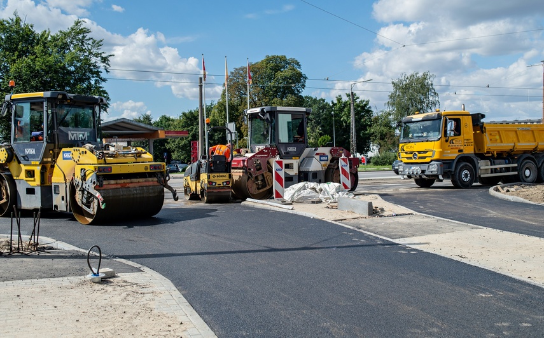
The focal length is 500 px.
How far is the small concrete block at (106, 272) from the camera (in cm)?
645.7
